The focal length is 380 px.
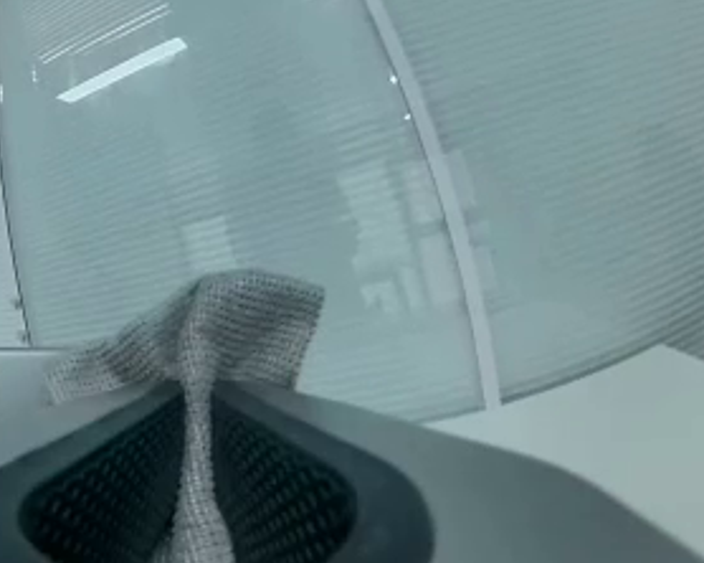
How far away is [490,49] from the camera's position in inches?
27.99

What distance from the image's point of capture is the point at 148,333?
0.342ft

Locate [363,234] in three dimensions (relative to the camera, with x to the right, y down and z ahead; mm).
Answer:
(24, -89, 768)

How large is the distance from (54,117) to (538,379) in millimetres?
1250

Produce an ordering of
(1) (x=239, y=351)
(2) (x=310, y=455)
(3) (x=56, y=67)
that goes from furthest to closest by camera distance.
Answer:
(3) (x=56, y=67) > (1) (x=239, y=351) > (2) (x=310, y=455)

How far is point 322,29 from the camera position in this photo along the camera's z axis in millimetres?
699

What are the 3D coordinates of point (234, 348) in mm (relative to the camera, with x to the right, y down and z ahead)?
(-33, 21, 111)

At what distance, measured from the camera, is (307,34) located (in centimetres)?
70.0

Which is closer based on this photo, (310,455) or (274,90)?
(310,455)

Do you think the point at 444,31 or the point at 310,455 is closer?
the point at 310,455

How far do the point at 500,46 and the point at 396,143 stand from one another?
0.297 meters

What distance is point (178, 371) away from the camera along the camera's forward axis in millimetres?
104

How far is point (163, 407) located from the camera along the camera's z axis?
96 millimetres

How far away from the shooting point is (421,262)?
780mm

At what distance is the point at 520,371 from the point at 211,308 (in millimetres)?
810

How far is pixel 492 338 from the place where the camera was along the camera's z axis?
0.793 m

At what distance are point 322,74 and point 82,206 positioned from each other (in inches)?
25.07

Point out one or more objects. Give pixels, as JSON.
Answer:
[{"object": "grey mesh cloth", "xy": [219, 338]}]
